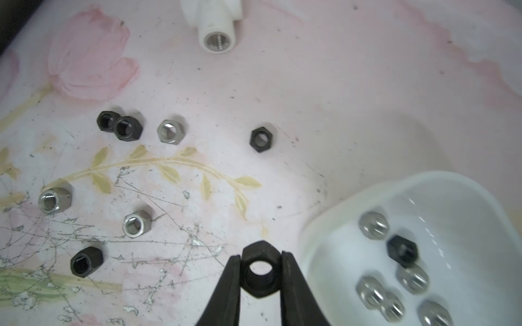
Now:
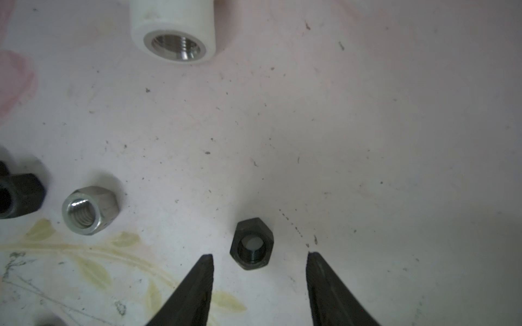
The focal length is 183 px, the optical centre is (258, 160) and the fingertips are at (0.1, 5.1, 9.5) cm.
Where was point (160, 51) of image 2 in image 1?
[209, 45]
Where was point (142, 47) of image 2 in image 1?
[201, 43]
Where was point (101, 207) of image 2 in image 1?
[176, 130]
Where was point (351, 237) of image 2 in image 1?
[316, 135]
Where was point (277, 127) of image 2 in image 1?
[268, 81]
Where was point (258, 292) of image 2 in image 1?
[267, 174]
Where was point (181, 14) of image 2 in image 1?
[223, 23]
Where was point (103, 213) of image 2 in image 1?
[176, 134]
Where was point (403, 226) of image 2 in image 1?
[343, 125]
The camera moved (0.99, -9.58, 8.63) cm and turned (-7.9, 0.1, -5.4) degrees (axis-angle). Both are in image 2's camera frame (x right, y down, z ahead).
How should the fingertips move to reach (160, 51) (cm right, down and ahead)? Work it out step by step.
In image 1: (209, 45)
Lens distortion: small
Without the rotation = (209, 45) rotated by (7.9, -0.1, 5.4) degrees = (217, 1)
Shift in x = 217 − 160 = 57 px
Pixels from centre = 217 − 258 = -41 px
Depth = (focal length × move right − pixels from centre × move ahead) / shift = (183 × 0.99 − (-41) × 8.63) / 57 = (181.17 − (-353.83)) / 57 = 535 / 57 = 9.4 cm
Right of the camera ≈ -5.0 cm
Down from the camera ≈ -5.2 cm
Offset = (right, down, depth) − fingertips = (-5.0, -5.2, 9.4) − (0.1, 5.1, 9.5) = (-5.1, -10.3, -0.1) cm
Is that point where the fingertips would close? no
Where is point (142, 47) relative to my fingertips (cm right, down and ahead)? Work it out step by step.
In image 1: (201, 43)
Lens distortion: small
Without the rotation = (201, 43) rotated by (7.9, -0.1, 5.4) degrees = (208, -2)
Shift in x = 208 − 142 = 66 px
Pixels from centre = 208 − 258 = -50 px
Depth = (focal length × move right − pixels from centre × move ahead) / shift = (183 × 0.99 − (-50) × 8.63) / 66 = (181.17 − (-431.5)) / 66 = 612.67 / 66 = 9.3 cm
Right of the camera ≈ -5.9 cm
Down from the camera ≈ -5.4 cm
Offset = (right, down, depth) − fingertips = (-5.9, -5.4, 9.3) − (0.1, 5.1, 9.5) = (-6.0, -10.5, -0.2) cm
Is that point where the fingertips would close? no
